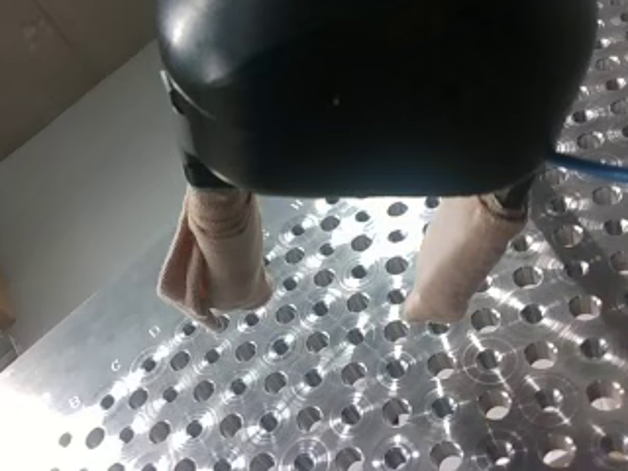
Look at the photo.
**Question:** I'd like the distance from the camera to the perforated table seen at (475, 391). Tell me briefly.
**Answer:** From the viewpoint of this photo, the perforated table seen at (475, 391) is 6.7 inches away.

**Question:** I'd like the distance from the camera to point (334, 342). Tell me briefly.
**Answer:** From the viewpoint of this photo, point (334, 342) is 7.9 inches away.

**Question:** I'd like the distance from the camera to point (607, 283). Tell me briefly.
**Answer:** From the viewpoint of this photo, point (607, 283) is 7.0 inches away.

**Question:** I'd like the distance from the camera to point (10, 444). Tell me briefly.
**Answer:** From the viewpoint of this photo, point (10, 444) is 9.0 inches away.

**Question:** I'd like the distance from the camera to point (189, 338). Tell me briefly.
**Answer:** From the viewpoint of this photo, point (189, 338) is 9.0 inches away.

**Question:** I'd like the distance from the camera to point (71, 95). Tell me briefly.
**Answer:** From the viewpoint of this photo, point (71, 95) is 85.5 inches away.

